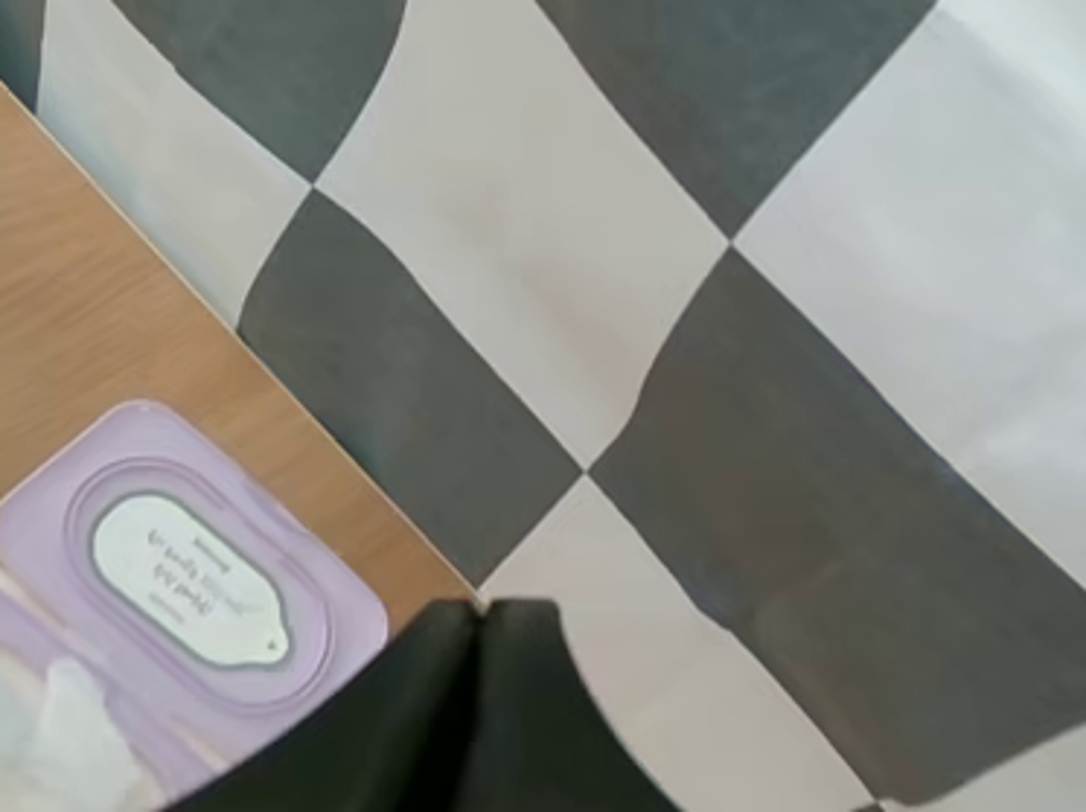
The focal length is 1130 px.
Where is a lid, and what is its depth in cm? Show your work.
Pixel: (144, 539)
Edge pixels: (107, 660), (267, 495)
Size in pixels = √((267 − 107)² + (660 − 495)²) = 230 px
Real size ≈ 6.7 cm
Distance from the camera = focal length × real size ÷ size in pixels = 1130 × 6.7 ÷ 230 = 32.9 cm
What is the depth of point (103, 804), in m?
0.281
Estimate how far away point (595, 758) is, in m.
0.081
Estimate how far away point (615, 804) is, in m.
0.073
